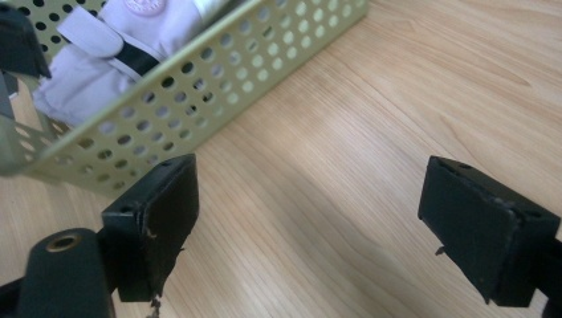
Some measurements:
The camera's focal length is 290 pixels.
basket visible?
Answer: yes
